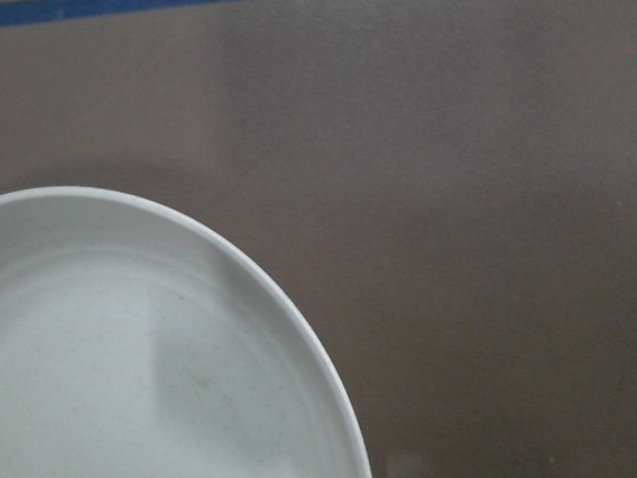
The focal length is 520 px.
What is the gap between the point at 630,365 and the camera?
177 millimetres

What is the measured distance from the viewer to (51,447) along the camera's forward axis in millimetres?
194

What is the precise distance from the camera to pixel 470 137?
0.186m

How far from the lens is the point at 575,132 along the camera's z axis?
18.3 centimetres

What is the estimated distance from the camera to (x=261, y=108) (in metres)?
0.195

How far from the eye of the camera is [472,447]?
182mm

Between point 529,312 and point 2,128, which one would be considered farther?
point 2,128

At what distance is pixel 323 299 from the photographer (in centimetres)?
18.9

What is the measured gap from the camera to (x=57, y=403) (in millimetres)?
194

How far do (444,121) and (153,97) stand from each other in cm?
11.0

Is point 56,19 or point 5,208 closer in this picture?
point 5,208

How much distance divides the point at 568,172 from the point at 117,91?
6.68 inches

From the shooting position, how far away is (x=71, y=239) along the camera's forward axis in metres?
0.187

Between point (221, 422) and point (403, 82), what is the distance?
14.0 cm

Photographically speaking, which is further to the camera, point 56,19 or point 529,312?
point 56,19

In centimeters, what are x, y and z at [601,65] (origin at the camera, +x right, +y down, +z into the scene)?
(10.0, -6.1, 18.3)

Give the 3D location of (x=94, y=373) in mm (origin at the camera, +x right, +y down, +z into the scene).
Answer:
(-83, 50, 193)

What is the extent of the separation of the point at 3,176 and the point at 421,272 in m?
0.165

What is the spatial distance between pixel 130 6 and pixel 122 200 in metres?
0.081

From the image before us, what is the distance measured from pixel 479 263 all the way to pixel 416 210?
0.095ft

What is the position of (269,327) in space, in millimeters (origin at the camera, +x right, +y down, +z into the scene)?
(-17, 31, 182)
